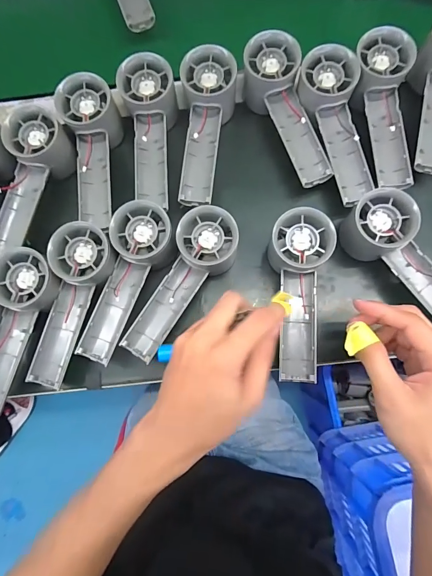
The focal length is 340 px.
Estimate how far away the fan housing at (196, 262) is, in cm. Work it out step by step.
Opposite edges: (222, 208), (146, 363)
Real size ≈ 16.4 cm
Size in the image = √((222 - 146)² + (363 - 208)²) = 173 px
Depth = focal length · real size / size in the image = 340 · 16.4 / 173 = 32.2 cm
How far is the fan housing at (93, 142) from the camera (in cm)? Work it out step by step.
Opposite edges: (73, 73), (107, 231)
Real size ≈ 17.4 cm
Size in the image = √((107 - 73)² + (231 - 73)²) = 162 px
Depth = focal length · real size / size in the image = 340 · 17.4 / 162 = 36.5 cm
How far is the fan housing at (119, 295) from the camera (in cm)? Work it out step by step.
Opposite edges: (150, 201), (105, 366)
Real size ≈ 16.3 cm
Size in the image = √((150 - 105)² + (366 - 201)²) = 171 px
Depth = focal length · real size / size in the image = 340 · 16.3 / 171 = 32.4 cm
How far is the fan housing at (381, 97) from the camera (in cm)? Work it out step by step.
Opposite edges: (385, 25), (380, 187)
Real size ≈ 16.2 cm
Size in the image = √((385 - 380)² + (187 - 25)²) = 162 px
Depth = focal length · real size / size in the image = 340 · 16.2 / 162 = 34.0 cm
